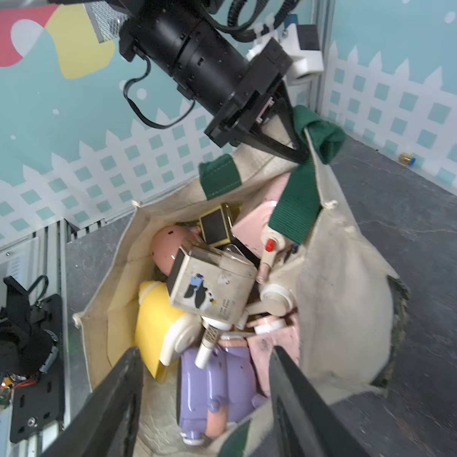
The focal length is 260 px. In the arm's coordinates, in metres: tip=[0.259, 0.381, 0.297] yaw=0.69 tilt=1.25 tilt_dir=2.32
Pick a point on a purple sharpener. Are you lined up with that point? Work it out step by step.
Purple sharpener: at (221, 386)
Spot straight below the gripper: (250, 455)
Gap right in the image ≈ -0.017 m
Gap up in the image ≈ 0.037 m
Image right, in the arm's axes = (cos(yaw), sin(yaw)) = (cos(0.69), sin(0.69)) = (0.771, 0.637)
Image up, in the arm's axes = (-sin(yaw), cos(yaw)) = (-0.637, 0.771)
Move = gap right × image right + gap up × image up = -0.017 × (0.771, 0.637) + 0.037 × (-0.637, 0.771) = (-0.037, 0.018) m
Goal = tip + move = (0.259, 0.381) + (-0.037, 0.018) = (0.222, 0.399) m
Distance to move = √((-0.037)² + 0.018²) = 0.041 m
Lined up (within 0.02 m)? 0.041 ≥ 0.02, so no
